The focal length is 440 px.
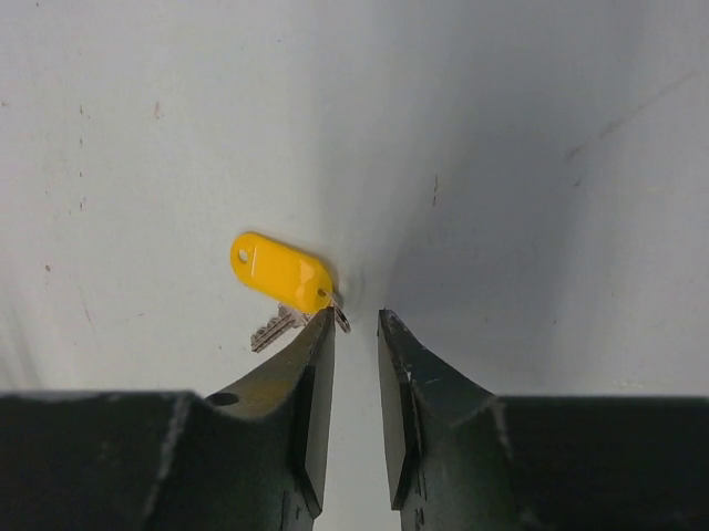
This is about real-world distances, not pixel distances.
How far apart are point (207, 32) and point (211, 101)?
0.077ft

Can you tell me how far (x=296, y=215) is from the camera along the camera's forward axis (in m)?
0.161

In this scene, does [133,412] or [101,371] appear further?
[101,371]

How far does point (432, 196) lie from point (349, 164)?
3.1cm

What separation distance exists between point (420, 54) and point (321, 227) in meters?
0.065

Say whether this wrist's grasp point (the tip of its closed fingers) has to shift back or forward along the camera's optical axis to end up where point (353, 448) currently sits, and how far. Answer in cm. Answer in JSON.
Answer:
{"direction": "forward", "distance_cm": 3.3}

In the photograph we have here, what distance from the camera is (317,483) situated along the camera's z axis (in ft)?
0.308

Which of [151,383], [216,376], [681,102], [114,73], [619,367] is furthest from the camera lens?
[151,383]

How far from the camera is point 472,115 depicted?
0.125m

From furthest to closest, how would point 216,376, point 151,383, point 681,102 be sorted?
point 151,383, point 216,376, point 681,102

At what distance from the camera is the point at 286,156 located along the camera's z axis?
0.511 feet

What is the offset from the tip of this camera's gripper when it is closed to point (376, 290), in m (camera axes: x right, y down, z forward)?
(0.007, -0.009, 0.006)

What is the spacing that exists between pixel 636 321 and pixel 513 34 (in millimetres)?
86

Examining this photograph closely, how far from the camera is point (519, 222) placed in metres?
0.128

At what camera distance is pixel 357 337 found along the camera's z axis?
165mm

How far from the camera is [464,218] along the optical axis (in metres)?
0.134

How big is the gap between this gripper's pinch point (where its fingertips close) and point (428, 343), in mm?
27

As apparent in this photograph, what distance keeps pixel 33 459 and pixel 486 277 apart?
0.405 ft

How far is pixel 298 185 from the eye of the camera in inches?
6.18

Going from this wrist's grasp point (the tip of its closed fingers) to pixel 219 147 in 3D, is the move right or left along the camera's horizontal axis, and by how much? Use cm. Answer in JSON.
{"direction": "left", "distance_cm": 5.3}

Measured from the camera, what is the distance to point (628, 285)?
0.393ft

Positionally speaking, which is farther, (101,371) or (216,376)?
(101,371)

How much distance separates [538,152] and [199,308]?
15.5 centimetres

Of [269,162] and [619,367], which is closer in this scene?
[619,367]

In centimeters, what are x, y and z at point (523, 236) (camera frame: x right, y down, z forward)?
(4.9, -1.0, 12.8)

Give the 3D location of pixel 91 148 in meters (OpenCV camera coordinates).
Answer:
(-0.125, -0.056, 0.200)

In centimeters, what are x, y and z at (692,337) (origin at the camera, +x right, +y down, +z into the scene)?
(9.1, 1.9, 11.6)
